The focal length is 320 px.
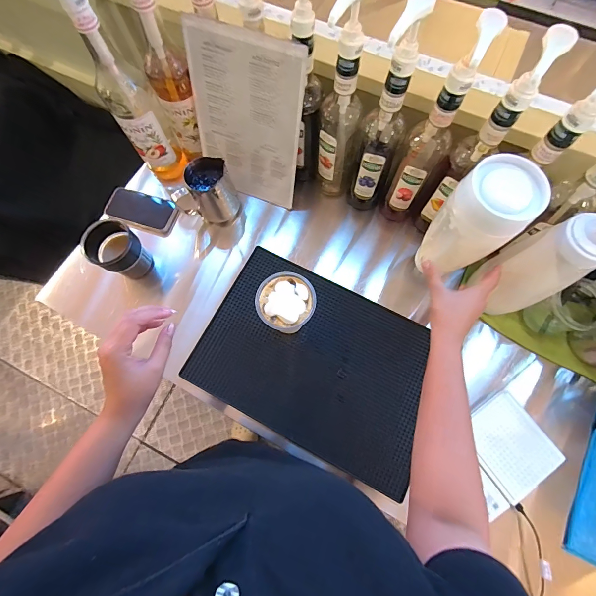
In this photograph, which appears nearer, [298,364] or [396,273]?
[298,364]

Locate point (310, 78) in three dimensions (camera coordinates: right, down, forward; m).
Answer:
(0.021, -0.354, 0.517)

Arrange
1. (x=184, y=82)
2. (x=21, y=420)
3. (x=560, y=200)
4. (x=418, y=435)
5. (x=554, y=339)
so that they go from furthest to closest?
(x=21, y=420) > (x=554, y=339) > (x=184, y=82) > (x=560, y=200) > (x=418, y=435)

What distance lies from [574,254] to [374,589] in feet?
1.461

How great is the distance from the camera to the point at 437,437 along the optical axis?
39.4 centimetres

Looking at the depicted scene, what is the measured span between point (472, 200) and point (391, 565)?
0.391m

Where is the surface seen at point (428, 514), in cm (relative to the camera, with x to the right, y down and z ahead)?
(14.2, 23.6, 34.9)

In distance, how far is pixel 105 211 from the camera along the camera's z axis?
698 mm

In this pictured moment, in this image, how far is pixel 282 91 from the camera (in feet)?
1.666

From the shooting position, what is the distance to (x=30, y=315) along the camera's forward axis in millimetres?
1435

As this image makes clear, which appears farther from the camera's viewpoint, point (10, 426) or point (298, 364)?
point (10, 426)

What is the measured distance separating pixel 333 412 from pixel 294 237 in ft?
2.517

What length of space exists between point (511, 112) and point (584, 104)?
72 mm

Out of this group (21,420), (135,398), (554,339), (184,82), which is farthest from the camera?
(21,420)

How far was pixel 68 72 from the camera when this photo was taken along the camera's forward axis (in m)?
1.040

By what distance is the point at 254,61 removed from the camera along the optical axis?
486 millimetres

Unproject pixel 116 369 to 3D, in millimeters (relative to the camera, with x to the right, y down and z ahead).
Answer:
(-199, 79, 351)

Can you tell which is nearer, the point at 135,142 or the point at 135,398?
the point at 135,398

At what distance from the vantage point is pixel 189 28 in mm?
483

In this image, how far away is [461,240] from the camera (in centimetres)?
44.9

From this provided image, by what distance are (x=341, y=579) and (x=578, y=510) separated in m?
0.590

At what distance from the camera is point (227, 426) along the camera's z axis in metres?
1.315

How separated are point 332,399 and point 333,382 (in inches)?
1.14
